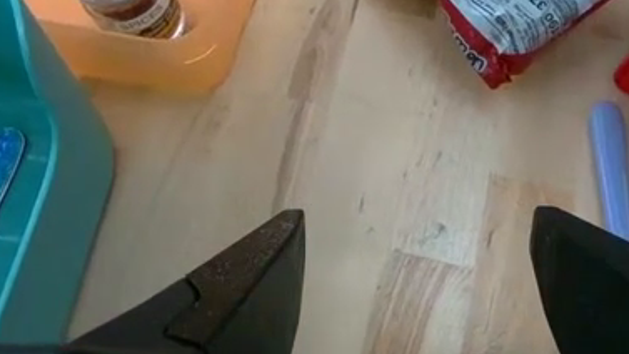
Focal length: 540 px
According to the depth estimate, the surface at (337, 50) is 29 centimetres from the camera.
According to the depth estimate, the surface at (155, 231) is 27 centimetres from the camera.
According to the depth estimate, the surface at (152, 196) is 27 centimetres from the camera.
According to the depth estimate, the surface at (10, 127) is 28 centimetres from the camera.
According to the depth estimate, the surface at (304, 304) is 26 centimetres from the camera.
